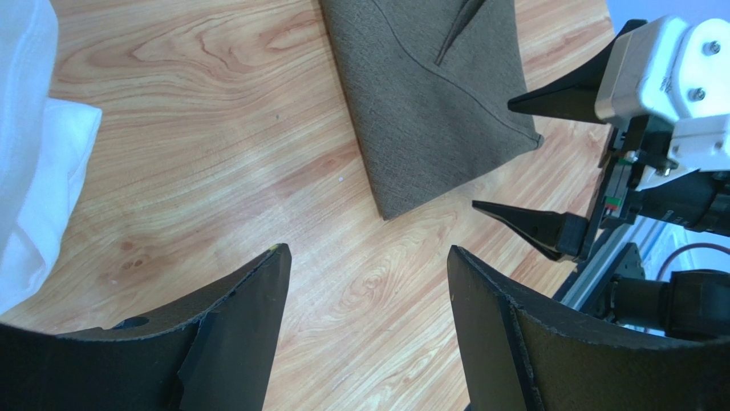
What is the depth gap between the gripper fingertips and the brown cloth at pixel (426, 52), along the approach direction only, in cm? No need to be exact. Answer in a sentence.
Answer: Ignoring sideways offset, the brown cloth at pixel (426, 52) is ahead of the fingertips along the approach axis by 25 cm.
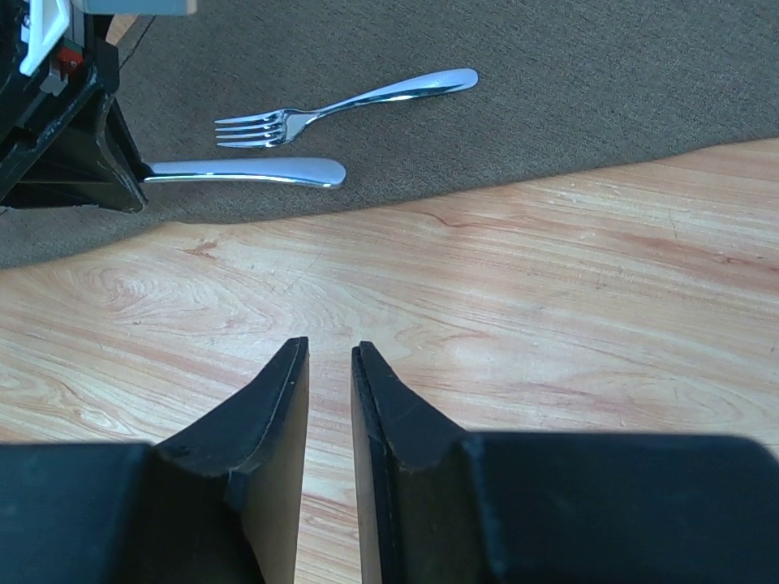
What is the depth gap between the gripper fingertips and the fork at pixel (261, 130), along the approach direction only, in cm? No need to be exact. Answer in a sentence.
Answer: Ignoring sideways offset, the fork at pixel (261, 130) is ahead of the fingertips along the approach axis by 22 cm.
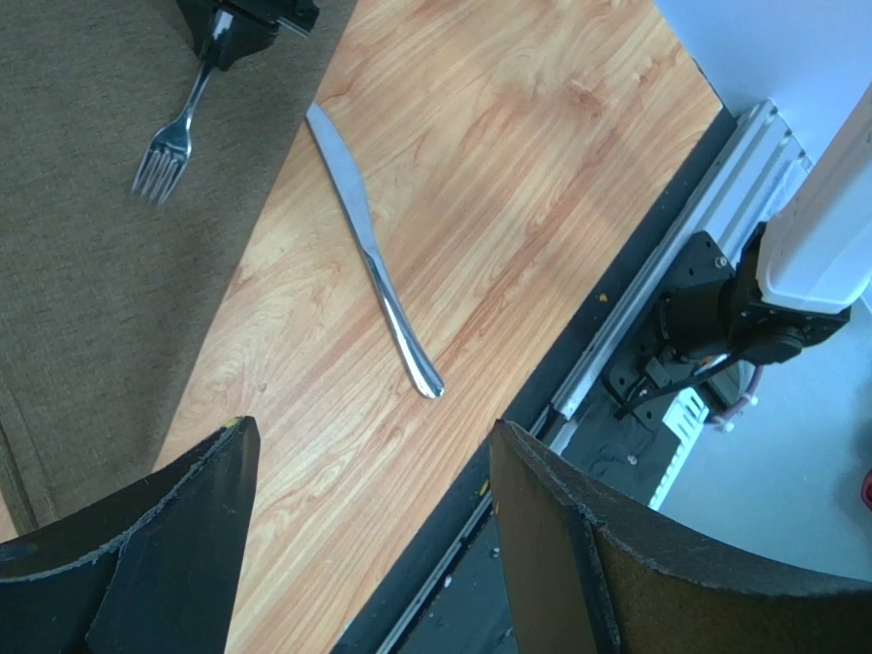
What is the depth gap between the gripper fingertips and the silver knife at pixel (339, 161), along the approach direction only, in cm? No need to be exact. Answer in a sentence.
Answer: Ignoring sideways offset, the silver knife at pixel (339, 161) is ahead of the fingertips along the approach axis by 30 cm.
